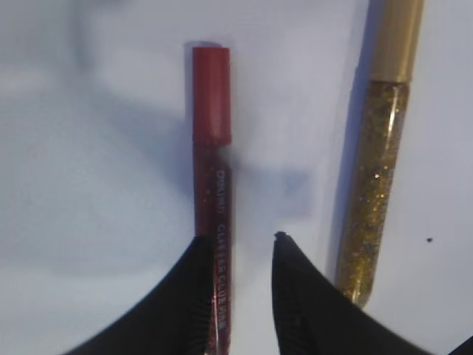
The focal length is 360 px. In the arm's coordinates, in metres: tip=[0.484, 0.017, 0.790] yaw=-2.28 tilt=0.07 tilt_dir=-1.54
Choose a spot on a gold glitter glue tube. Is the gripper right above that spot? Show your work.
Gold glitter glue tube: pixel (385, 106)
Spot straight below the gripper: (239, 221)
Gap right in the picture ≈ 0.050 m
Gap up in the picture ≈ 0.047 m
Picture right, in the arm's axes = (cos(yaw), sin(yaw)) = (cos(-2.28), sin(-2.28)) = (-0.651, -0.759)
Picture up, in the arm's axes = (-sin(yaw), cos(yaw)) = (0.759, -0.651)
Move = gap right * picture right + gap up * picture up = 0.050 * (-0.651, -0.759) + 0.047 * (0.759, -0.651) = (0.003, -0.069) m
Target = tip + move = (0.484, 0.017) + (0.003, -0.069) = (0.487, -0.052) m
Distance to move = sqrt(0.003^2 + (-0.069)^2) = 0.069 m
Lined up (within 0.02 m)? 0.069 >= 0.02, so no
